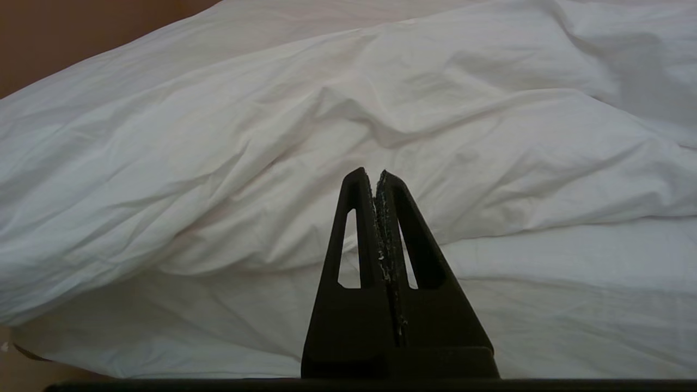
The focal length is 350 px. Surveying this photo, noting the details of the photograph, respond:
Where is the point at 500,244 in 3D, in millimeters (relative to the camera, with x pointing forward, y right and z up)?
(366, 157, -49)

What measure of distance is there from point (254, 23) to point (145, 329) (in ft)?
2.663

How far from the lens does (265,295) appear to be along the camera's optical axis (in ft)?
1.225

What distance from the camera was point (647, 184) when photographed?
1.071ft

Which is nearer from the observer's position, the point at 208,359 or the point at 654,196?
the point at 654,196

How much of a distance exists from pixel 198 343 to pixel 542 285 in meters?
0.383

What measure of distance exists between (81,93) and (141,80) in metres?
0.094

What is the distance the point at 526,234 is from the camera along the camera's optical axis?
36.8 centimetres

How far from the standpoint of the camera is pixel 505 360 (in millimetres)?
429

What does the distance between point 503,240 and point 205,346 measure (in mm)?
351

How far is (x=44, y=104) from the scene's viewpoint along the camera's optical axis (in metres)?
0.558

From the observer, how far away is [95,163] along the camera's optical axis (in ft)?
1.404

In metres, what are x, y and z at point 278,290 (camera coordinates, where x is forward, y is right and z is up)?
(0.371, -0.075, -0.098)

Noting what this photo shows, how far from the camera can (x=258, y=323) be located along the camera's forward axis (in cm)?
37.6

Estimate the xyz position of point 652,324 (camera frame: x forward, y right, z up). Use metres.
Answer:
(0.374, 0.324, -0.136)

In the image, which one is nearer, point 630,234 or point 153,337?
point 630,234

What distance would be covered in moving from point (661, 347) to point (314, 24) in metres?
0.941

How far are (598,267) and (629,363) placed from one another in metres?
0.157

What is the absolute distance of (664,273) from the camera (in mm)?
348

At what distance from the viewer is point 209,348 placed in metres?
0.402

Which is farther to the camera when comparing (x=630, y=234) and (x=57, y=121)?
(x=57, y=121)
